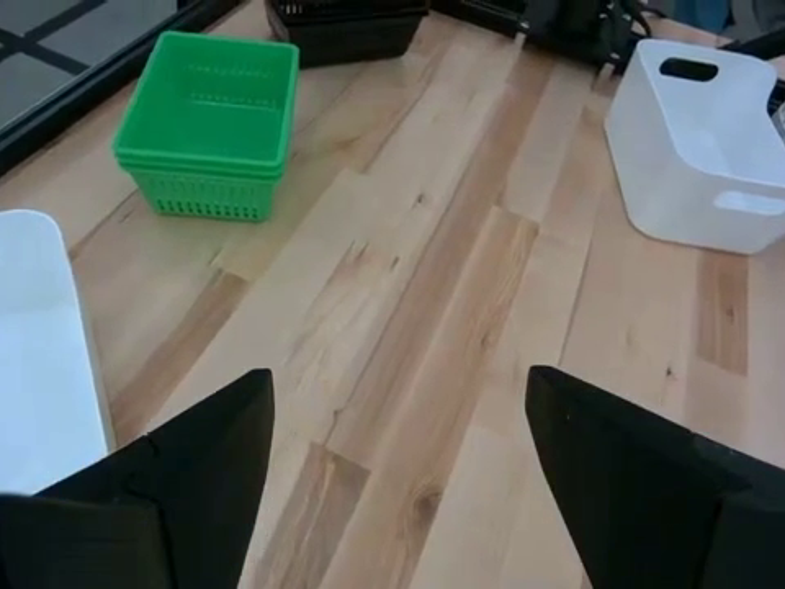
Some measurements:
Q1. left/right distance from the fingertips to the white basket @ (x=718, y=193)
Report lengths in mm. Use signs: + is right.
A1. 277

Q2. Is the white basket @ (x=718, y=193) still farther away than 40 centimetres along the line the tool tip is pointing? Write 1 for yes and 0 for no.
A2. 0

